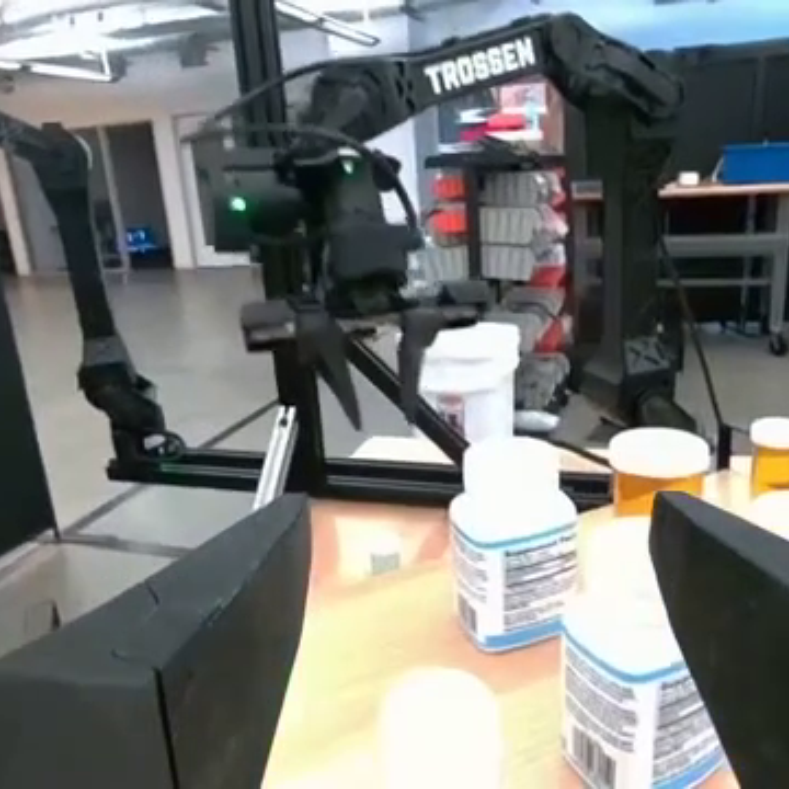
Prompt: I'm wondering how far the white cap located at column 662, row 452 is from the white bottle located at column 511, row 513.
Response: 92 mm.

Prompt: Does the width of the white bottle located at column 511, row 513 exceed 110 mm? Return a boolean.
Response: False

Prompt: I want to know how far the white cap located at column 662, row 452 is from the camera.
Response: 328 mm.

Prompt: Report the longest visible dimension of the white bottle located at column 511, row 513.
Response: 88 mm.

